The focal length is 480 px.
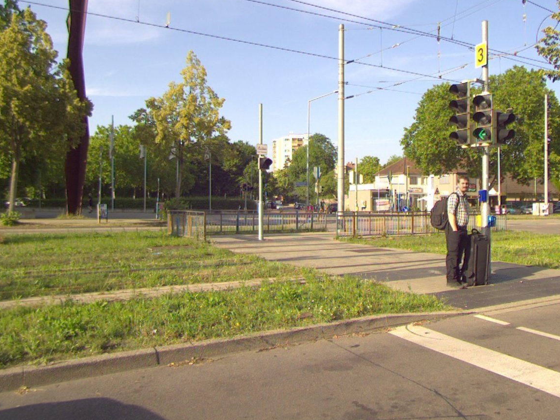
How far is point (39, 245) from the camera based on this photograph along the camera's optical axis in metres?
12.4

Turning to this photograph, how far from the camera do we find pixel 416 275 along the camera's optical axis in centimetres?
824

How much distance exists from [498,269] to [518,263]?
103 cm

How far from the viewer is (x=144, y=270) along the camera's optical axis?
338 inches

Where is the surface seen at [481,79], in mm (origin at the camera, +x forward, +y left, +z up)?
(8517, -3638, 2267)

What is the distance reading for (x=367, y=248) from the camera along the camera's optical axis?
1253 centimetres

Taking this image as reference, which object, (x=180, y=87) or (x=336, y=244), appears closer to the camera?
(x=336, y=244)

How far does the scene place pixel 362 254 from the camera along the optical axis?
11278 mm

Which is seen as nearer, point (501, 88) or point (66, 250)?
point (66, 250)

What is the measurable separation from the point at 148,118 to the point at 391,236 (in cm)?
2022

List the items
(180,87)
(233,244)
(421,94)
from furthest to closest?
(421,94)
(180,87)
(233,244)

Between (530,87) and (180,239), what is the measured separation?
48.8 meters

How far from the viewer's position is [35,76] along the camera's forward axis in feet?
97.6

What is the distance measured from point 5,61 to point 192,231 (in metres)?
16.7

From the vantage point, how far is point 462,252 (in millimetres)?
7761

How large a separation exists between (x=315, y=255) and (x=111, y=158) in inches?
2063

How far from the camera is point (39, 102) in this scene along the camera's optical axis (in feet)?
82.5

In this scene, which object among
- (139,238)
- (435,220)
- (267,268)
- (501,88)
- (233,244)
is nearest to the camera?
(435,220)

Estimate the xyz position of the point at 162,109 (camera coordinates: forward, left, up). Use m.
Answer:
(28.93, 7.12, 5.83)

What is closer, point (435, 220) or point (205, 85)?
point (435, 220)

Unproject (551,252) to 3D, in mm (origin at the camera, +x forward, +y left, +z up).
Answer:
(11891, -6757, -1001)

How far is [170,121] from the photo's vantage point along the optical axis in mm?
30021

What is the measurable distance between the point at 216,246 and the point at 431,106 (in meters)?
45.3
